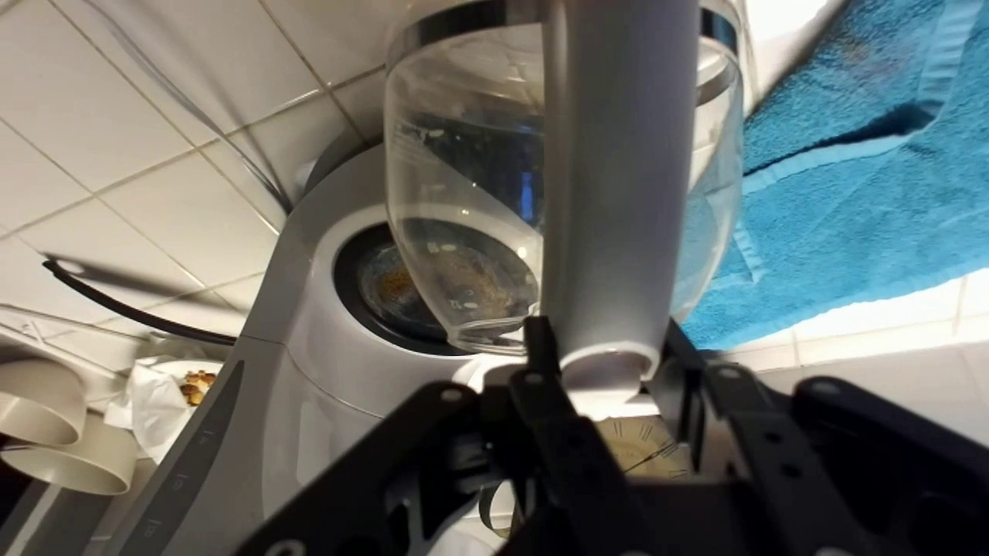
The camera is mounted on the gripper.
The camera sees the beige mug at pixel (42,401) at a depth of five hundred eighty-eight millimetres.
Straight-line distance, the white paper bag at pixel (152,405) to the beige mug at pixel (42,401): one hundred twenty-seven millimetres.
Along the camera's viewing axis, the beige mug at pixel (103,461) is six hundred eighty-three millimetres out.
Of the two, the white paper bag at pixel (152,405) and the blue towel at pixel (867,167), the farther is the white paper bag.
